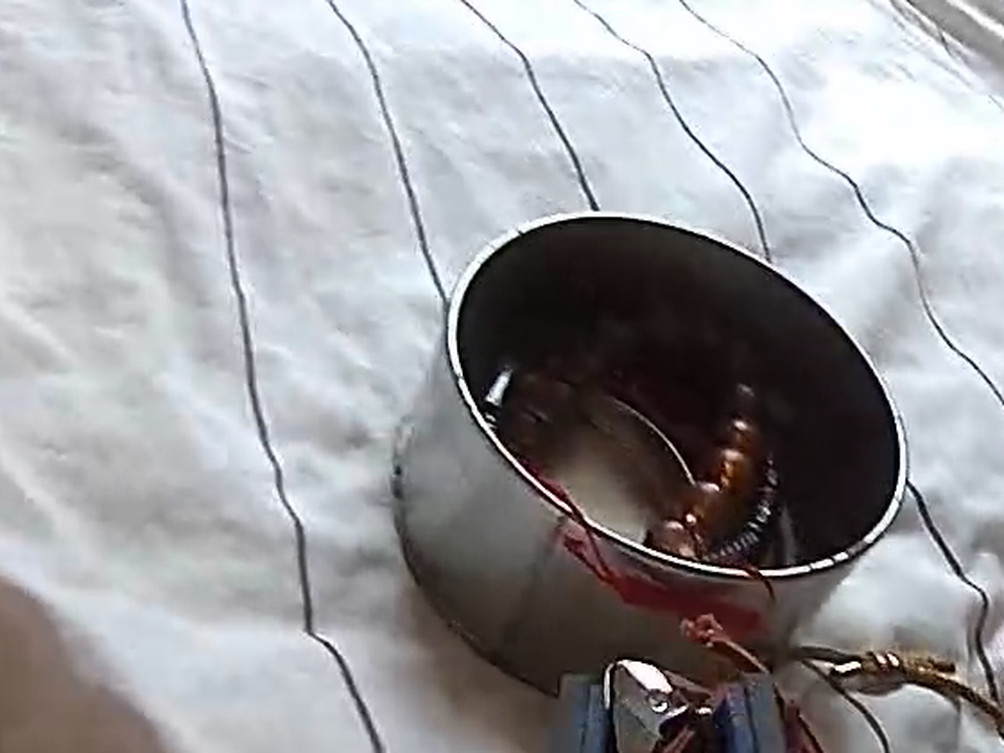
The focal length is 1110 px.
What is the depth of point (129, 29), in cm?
25.3
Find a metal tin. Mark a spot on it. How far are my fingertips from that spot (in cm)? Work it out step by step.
Where the fingertips would meet: pixel (647, 723), depth ~ 13.1 cm
Metal tin: pixel (553, 596), depth ~ 19.2 cm
Forward = object depth - fingertip depth = 19.2 - 13.1 = 6.1 cm
Right of the fingertips ~ -1.7 cm
Down from the fingertips ~ -0.7 cm
Distance = sqrt(forward**2 + right**2 + down**2) = sqrt(6.1**2 + (-1.7)**2 + (-0.7)**2) = 6.4 cm
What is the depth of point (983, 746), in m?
0.227
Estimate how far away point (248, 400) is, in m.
0.210
